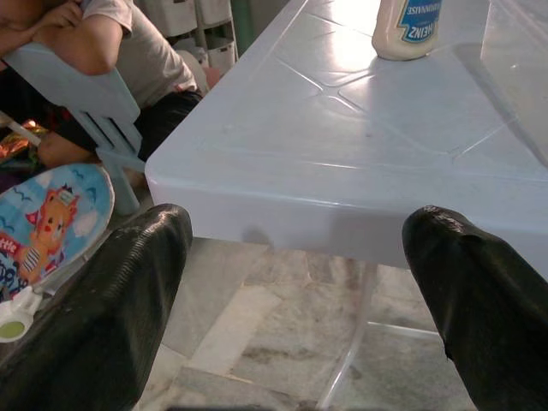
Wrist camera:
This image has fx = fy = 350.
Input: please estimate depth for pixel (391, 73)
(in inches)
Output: 11.2 in
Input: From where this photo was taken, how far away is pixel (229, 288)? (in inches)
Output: 38.5 in
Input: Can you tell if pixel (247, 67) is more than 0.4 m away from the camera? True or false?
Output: false
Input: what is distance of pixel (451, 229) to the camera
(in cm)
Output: 8.2 cm
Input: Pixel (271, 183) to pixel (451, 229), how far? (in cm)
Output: 11.2 cm
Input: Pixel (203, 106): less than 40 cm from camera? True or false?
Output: true
